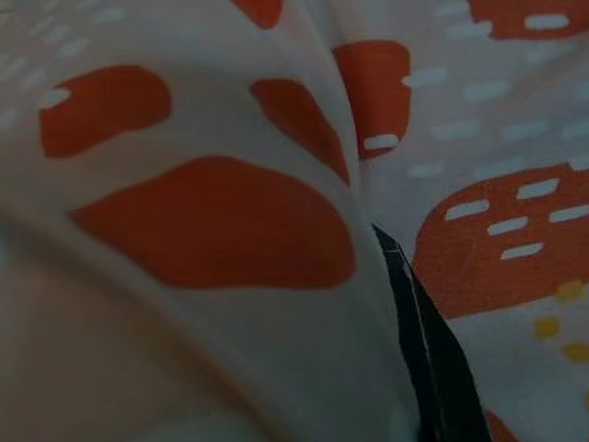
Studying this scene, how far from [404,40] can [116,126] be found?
2.56 inches

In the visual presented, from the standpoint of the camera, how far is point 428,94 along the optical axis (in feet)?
0.348

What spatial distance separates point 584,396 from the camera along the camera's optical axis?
8.8 centimetres

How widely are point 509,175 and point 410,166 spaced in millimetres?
19

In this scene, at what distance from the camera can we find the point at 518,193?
0.332ft

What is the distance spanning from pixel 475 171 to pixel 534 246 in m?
0.018

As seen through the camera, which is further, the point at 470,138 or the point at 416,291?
the point at 470,138

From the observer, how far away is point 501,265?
9.8 centimetres

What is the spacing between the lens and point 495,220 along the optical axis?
10.0 cm

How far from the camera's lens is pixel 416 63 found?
0.359 feet

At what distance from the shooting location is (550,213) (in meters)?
0.099

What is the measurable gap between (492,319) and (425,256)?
0.63 inches

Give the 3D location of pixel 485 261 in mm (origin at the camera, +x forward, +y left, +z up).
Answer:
(98, -35, -7)

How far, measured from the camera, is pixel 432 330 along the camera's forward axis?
74mm

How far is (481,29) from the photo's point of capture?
108 mm

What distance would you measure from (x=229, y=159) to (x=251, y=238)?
0.013m

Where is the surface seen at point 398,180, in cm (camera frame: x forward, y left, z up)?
(10.3, -2.0, 0.8)

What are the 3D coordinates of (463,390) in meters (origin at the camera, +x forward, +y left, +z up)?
(0.072, -0.023, -0.023)

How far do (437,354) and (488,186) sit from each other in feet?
0.139
